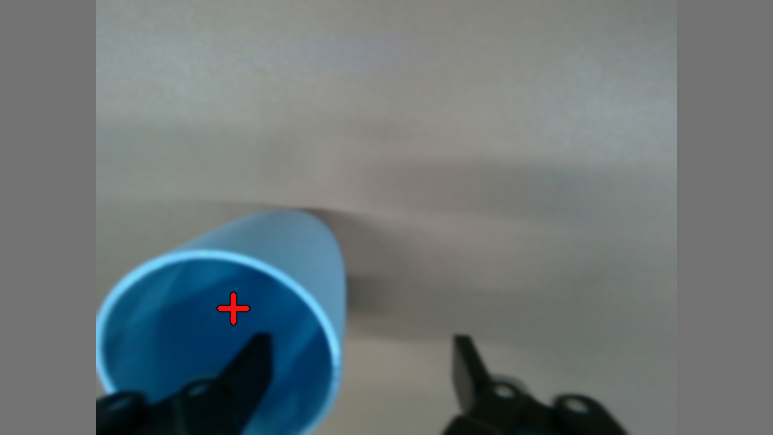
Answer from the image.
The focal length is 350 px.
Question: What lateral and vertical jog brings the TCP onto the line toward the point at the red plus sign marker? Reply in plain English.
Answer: Go 2.7 inches left and 0.5 inches up.

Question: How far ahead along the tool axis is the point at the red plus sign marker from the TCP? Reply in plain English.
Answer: Looks like 0.6 inches.

